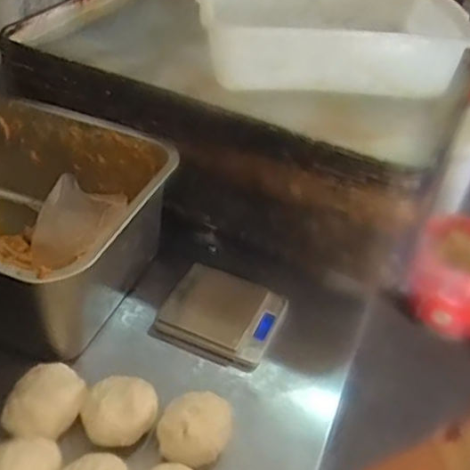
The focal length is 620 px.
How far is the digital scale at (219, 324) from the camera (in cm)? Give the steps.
Endpoints: (169, 294), (274, 337)
Real size ~ 12.9 cm
Size in the image = sqrt((274 - 169)**2 + (337 - 294)**2) = 113 px
Distance = focal length * real size / size in the image = 620 * 12.9 / 113 = 70.8 cm
